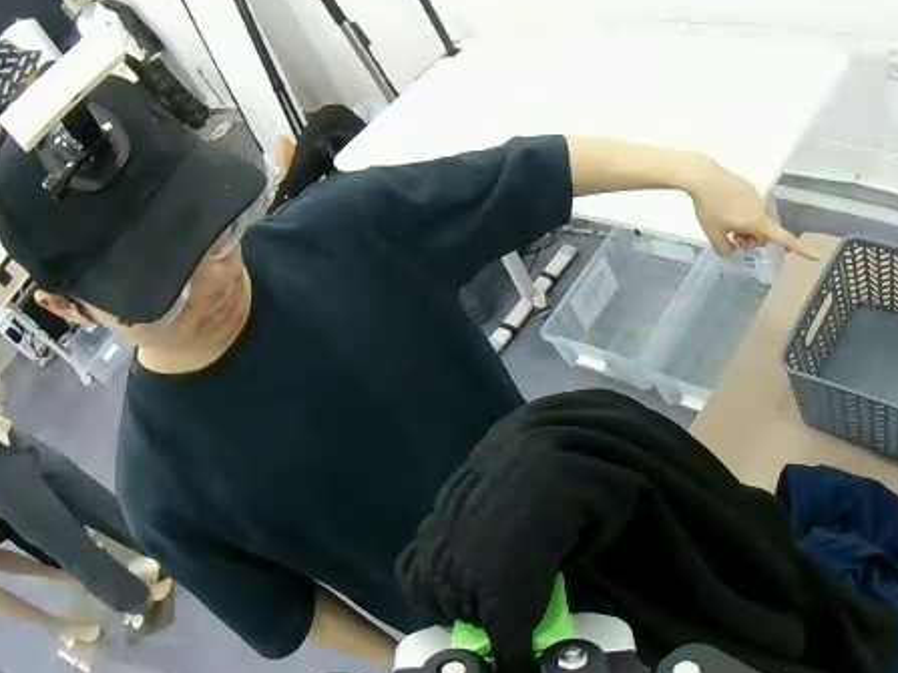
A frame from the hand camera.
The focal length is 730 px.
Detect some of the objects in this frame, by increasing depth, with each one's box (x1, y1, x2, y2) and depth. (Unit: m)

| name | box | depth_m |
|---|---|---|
| white table | [335, 28, 846, 243] | 1.284 |
| clear plastic bin | [651, 249, 771, 412] | 2.126 |
| clear plastic bin | [540, 229, 699, 388] | 2.276 |
| clear plastic bin | [64, 325, 133, 382] | 3.630 |

